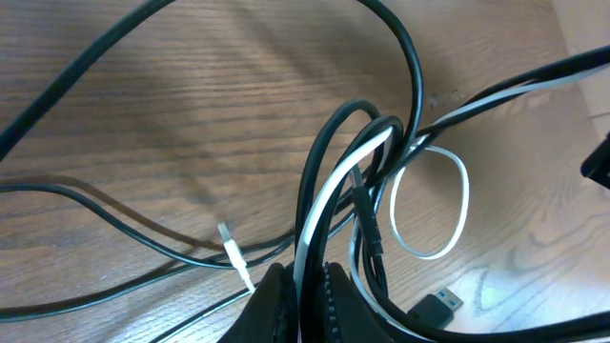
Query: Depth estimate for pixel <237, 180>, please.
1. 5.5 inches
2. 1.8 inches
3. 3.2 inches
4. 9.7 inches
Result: 4
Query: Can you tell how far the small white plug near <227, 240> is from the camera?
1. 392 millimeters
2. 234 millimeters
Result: 2
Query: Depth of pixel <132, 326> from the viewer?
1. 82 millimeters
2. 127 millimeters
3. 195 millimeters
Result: 3
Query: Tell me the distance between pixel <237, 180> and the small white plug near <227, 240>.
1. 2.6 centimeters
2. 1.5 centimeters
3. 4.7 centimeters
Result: 3
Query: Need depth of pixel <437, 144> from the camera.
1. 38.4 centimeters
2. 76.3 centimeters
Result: 1
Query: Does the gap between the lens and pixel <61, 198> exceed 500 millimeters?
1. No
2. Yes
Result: 1
